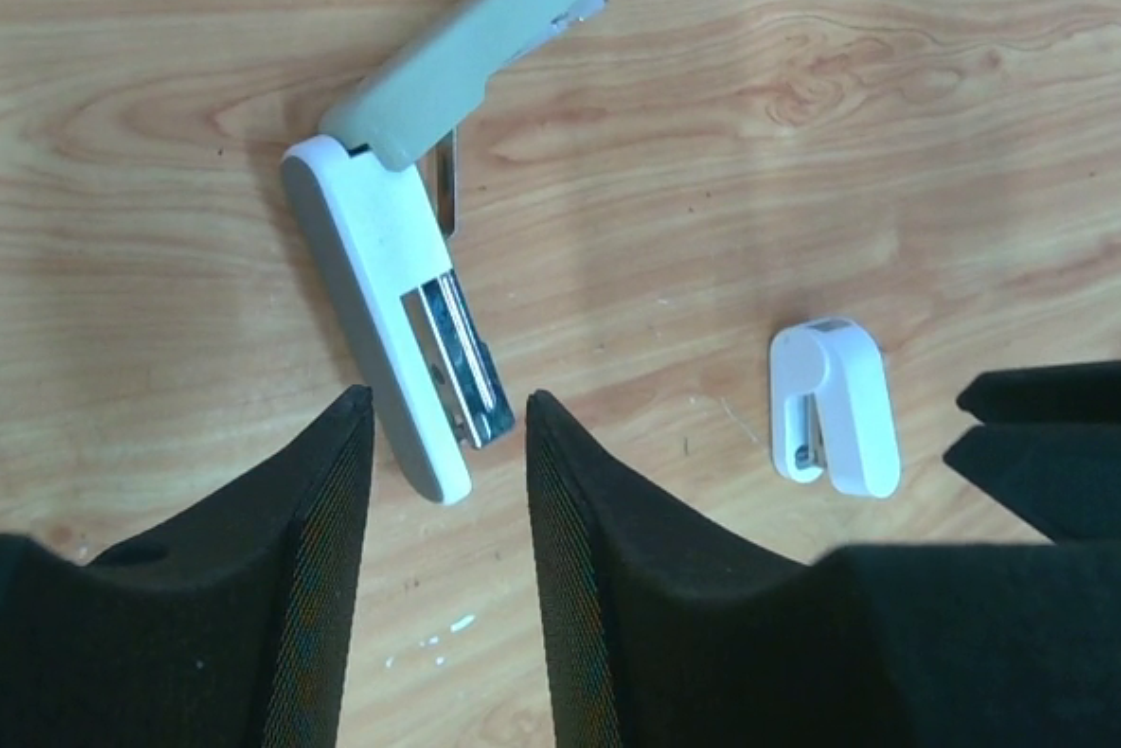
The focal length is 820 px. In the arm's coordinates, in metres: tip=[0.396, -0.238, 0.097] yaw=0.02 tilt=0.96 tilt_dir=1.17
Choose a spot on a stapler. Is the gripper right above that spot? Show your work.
Stapler: pixel (377, 231)
Going straight down, the gripper lands at: (291, 358)
Offset right in the image ≈ 0.012 m
Offset up in the image ≈ 0.034 m
Image right, in the arm's axes = (cos(yaw), sin(yaw)) = (cos(0.02), sin(0.02)) = (1.000, 0.020)
Image up, in the arm's axes = (-sin(yaw), cos(yaw)) = (-0.020, 1.000)
Move = offset right × image right + offset up × image up = 0.012 × (1.000, 0.020) + 0.034 × (-0.020, 1.000) = (0.011, 0.034) m
Target = tip + move = (0.396, -0.238) + (0.011, 0.034) = (0.407, -0.204) m
Distance to move = √(0.011² + 0.034²) = 0.036 m
Lined up (within 0.02 m)? 0.036 ≥ 0.02, so no
